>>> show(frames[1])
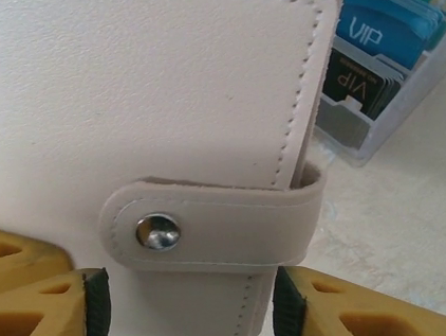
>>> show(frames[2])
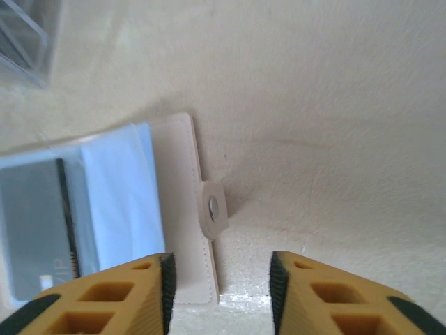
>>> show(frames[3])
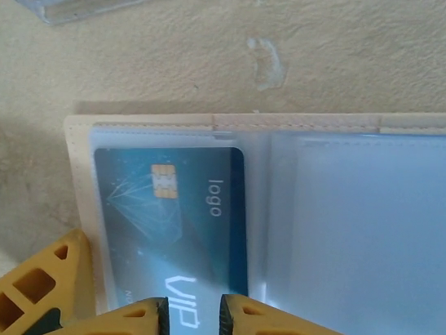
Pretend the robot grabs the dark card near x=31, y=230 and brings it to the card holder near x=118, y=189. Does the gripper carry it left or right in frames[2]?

Right.

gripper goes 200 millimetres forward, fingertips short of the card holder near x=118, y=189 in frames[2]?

No.

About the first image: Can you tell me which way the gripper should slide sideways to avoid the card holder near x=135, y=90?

Right.

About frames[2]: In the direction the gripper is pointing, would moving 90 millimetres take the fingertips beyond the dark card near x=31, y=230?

Yes.

